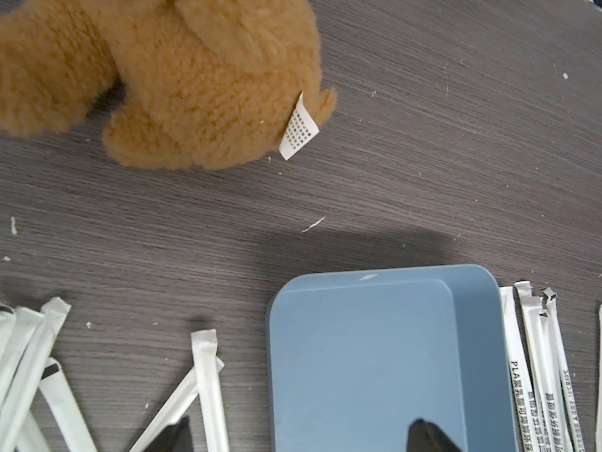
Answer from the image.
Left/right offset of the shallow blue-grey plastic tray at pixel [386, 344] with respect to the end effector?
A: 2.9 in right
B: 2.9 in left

A

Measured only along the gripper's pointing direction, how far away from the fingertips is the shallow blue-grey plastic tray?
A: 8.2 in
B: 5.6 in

B

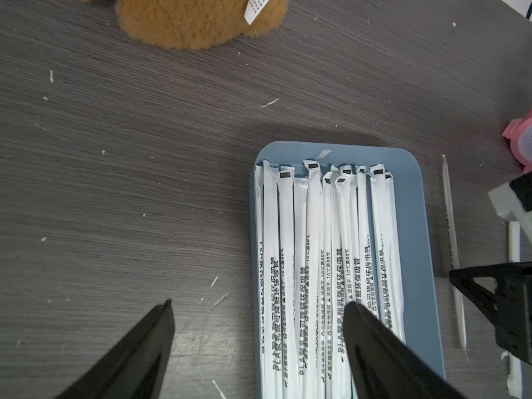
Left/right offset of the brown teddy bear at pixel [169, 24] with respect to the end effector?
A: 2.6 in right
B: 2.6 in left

B

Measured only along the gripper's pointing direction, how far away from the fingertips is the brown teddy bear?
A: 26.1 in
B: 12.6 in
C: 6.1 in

C

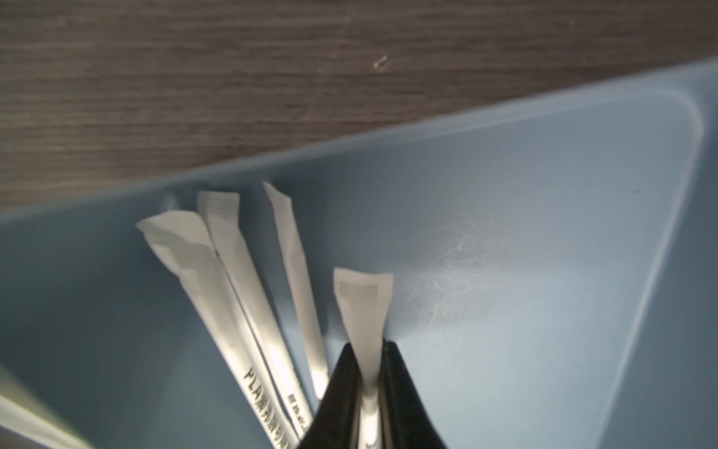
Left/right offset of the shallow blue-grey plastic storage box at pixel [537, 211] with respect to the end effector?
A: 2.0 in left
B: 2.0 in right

B

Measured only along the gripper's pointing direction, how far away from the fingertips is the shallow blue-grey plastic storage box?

0.2 in

